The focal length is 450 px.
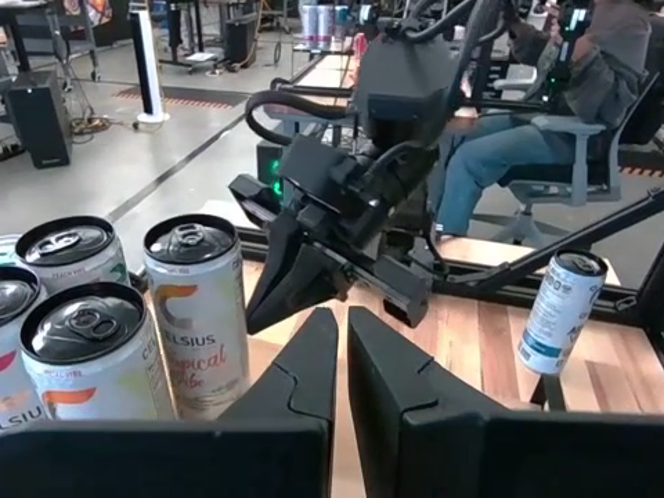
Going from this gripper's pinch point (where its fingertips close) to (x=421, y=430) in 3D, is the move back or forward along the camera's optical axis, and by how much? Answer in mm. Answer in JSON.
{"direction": "back", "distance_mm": 53}

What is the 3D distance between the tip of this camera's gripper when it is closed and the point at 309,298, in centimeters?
22.2

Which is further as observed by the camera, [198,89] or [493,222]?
[198,89]

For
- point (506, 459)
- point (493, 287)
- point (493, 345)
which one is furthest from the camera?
point (493, 287)

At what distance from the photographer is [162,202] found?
275.5 centimetres

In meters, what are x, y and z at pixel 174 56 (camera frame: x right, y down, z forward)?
(-1.945, -2.388, 5.402)

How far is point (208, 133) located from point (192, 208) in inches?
53.41

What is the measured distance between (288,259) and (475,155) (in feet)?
5.38

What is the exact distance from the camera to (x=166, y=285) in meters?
0.23

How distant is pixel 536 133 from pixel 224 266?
5.846ft

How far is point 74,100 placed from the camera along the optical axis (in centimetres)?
409.1

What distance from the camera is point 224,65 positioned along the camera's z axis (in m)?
5.52

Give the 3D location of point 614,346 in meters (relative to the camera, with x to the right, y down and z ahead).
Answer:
(0.383, 0.133, 0.637)

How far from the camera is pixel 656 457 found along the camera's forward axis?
1.48 inches

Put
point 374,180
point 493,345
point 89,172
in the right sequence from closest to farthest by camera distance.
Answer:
point 374,180, point 493,345, point 89,172

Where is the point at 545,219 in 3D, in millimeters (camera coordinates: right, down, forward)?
(1207, -168, 2641)

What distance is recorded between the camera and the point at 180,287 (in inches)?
9.26

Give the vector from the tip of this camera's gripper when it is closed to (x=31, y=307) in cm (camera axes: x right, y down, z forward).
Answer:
(-14.2, 0.8, 8.8)

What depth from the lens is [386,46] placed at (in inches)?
11.58

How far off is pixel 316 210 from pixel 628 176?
3705 mm

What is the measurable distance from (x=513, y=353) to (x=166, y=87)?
5.22 meters

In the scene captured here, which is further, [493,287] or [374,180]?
[493,287]

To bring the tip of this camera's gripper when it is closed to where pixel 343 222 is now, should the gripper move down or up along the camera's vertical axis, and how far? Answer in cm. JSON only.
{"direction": "up", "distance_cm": 3.9}

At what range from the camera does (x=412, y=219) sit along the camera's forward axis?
0.66 metres

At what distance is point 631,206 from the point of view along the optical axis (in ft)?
1.93

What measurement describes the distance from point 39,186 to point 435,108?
129.79 inches

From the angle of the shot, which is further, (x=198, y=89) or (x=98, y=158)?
(x=198, y=89)
